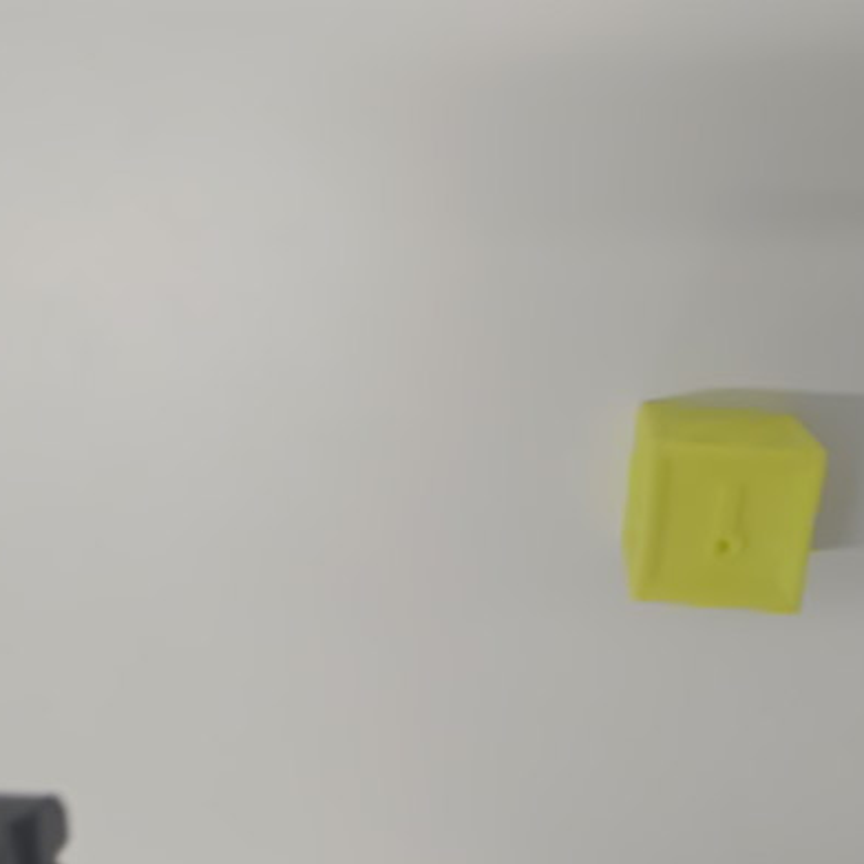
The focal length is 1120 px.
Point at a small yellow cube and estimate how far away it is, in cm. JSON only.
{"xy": [725, 480], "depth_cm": 34.9}
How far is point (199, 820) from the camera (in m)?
0.450
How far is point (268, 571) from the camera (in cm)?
41.4
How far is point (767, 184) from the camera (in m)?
0.367
